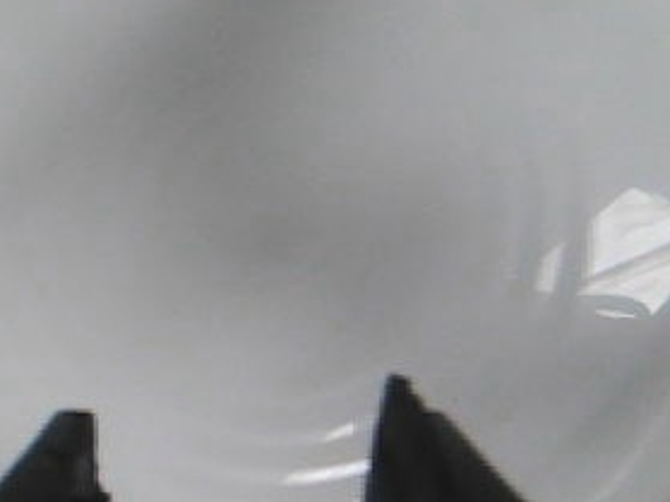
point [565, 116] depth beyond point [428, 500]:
3.5 inches
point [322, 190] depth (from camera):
7.8 inches
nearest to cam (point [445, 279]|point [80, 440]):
Point [80, 440]
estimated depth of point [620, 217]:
7.7 inches
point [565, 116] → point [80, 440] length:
4.4 inches
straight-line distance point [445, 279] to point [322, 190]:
1.0 inches
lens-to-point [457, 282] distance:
7.8 inches
